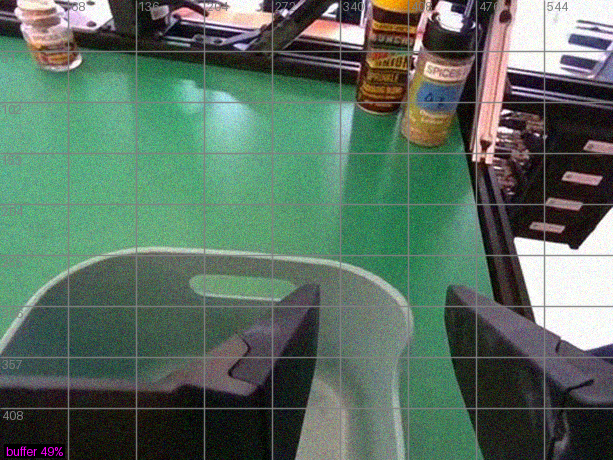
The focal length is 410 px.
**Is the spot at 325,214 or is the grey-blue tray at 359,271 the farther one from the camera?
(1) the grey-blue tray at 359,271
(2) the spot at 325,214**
(2)

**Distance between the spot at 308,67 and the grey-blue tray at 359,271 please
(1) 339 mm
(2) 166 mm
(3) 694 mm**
(1)

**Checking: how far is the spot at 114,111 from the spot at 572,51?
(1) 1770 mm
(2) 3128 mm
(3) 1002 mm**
(2)

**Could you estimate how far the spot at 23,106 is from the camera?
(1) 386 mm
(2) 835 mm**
(1)

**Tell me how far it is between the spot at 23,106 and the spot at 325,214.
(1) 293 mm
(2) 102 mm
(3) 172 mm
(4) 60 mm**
(1)

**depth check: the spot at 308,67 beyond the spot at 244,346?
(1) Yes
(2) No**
(1)

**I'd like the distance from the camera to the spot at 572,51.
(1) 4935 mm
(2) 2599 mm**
(2)

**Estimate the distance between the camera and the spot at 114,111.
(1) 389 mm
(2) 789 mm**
(1)

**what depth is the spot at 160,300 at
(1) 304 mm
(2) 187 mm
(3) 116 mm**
(2)

